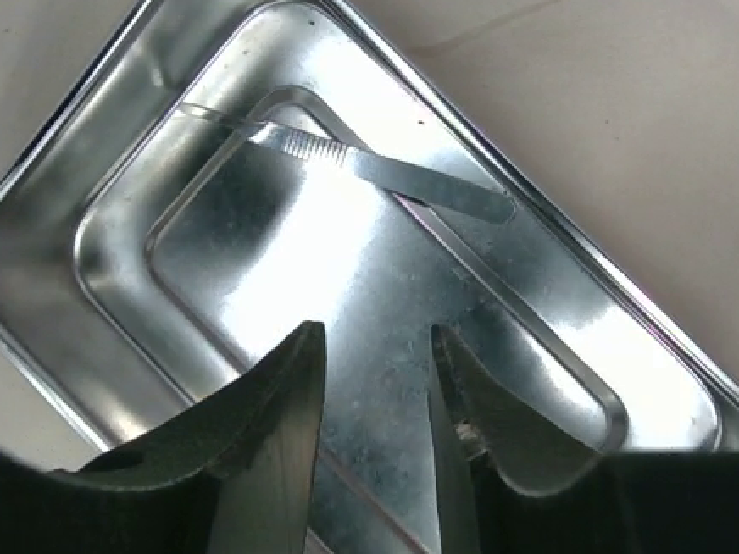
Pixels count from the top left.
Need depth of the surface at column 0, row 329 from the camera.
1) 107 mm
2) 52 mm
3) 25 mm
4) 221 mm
4)
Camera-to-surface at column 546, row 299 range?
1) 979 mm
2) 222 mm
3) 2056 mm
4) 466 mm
2)
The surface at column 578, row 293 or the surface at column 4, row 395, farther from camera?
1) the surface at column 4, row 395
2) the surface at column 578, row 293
1)
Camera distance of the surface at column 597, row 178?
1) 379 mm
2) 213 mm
2)
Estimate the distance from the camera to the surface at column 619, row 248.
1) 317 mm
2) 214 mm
2)
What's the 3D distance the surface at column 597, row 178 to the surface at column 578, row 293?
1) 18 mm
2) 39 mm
2)
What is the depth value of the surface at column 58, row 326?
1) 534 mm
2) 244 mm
2)
